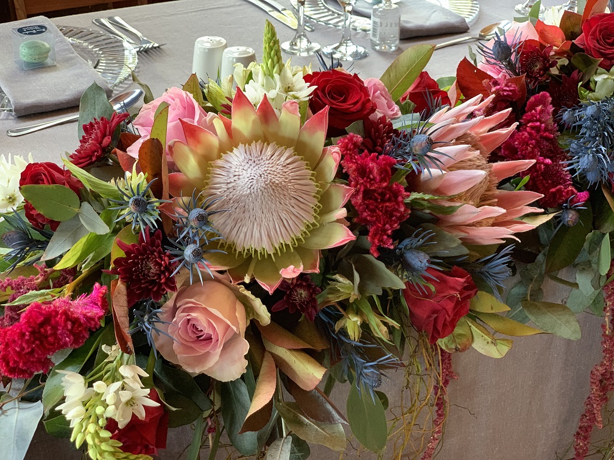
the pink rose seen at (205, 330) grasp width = 0.08m
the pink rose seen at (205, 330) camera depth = 0.83m
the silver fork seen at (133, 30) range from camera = 1.49m
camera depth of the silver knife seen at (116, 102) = 1.24m
